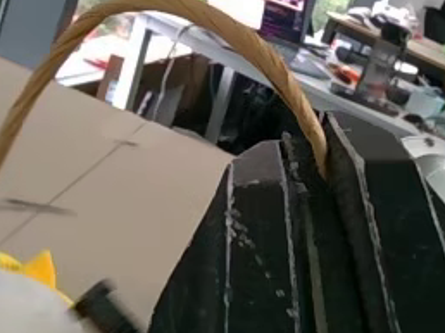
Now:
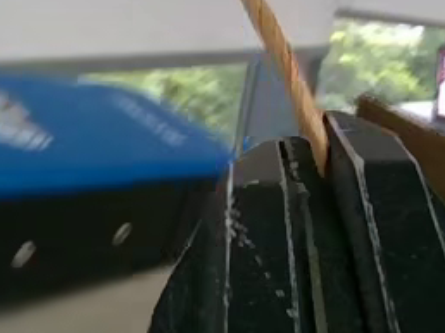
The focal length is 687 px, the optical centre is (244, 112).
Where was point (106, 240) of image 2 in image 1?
out of view
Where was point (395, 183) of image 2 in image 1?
on the gripper
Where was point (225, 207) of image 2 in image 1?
on the gripper
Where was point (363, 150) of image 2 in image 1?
on the gripper
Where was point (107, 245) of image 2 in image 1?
out of view
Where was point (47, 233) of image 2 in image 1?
out of view
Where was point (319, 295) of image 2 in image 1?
on the gripper
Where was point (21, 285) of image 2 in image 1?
out of view
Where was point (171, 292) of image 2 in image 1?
on the gripper
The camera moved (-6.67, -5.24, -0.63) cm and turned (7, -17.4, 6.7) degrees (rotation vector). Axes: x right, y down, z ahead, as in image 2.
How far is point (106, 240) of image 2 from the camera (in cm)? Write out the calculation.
Match in image 1: out of view, so can't triangulate
Depth ≈ 51.0 cm
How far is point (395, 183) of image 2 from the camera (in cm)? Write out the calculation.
Match in image 1: it moves with the camera, so can't triangulate
Depth ≈ 7.1 cm
